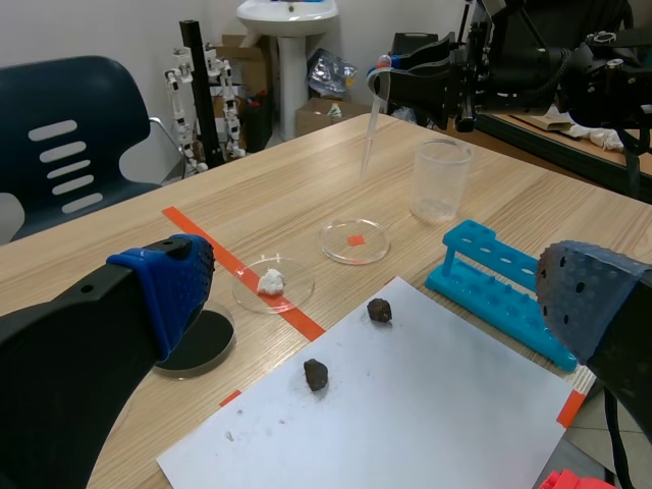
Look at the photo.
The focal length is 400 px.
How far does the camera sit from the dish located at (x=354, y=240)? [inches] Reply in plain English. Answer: The dish located at (x=354, y=240) is at a depth of 20.5 inches.
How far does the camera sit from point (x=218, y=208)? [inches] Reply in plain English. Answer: Relative to the camera, point (x=218, y=208) sits at a depth of 22.7 inches.
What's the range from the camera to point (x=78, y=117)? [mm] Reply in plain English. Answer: From the viewpoint of this photo, point (x=78, y=117) is 959 millimeters away.
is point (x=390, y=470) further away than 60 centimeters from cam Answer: no
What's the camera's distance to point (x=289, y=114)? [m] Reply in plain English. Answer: The distance between the lens and point (x=289, y=114) is 2.136 meters.
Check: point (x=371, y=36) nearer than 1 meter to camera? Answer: no
